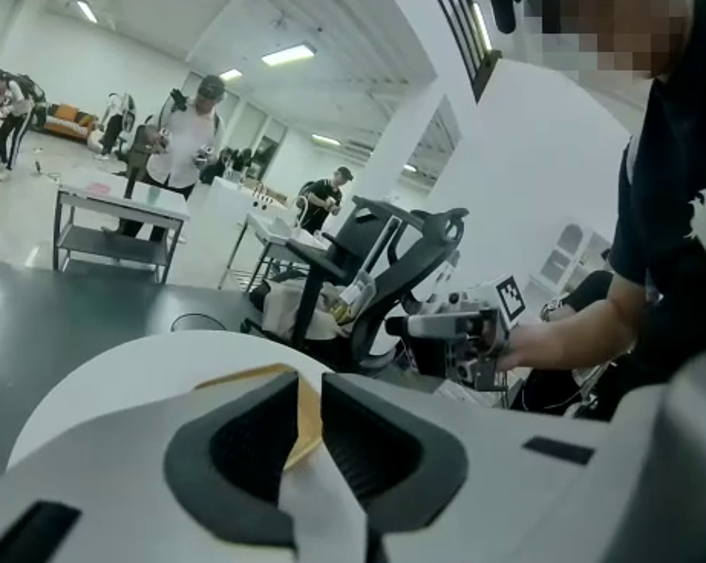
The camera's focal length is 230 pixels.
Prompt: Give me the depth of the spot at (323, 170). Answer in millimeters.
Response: about 5013 millimeters

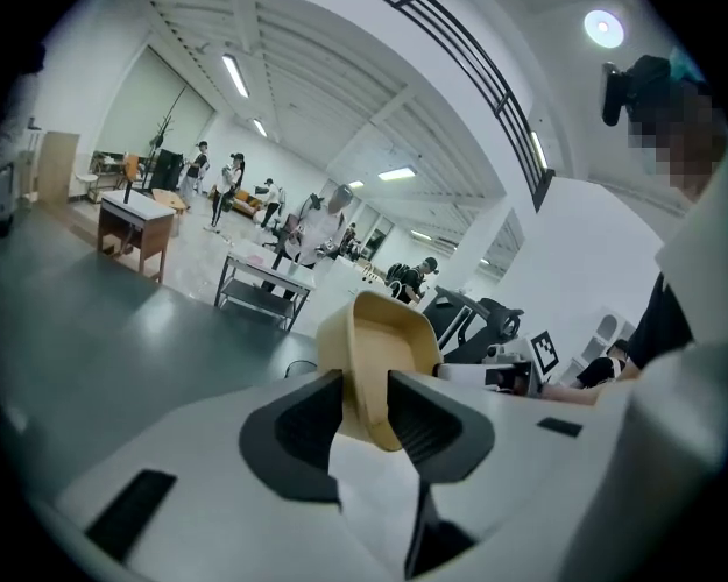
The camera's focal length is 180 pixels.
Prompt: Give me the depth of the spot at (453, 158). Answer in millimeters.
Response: about 1892 millimeters

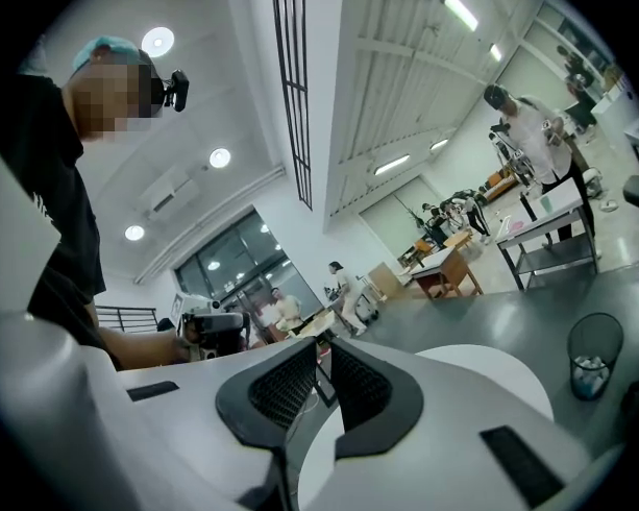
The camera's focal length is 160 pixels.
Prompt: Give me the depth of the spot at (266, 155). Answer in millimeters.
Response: about 4354 millimeters

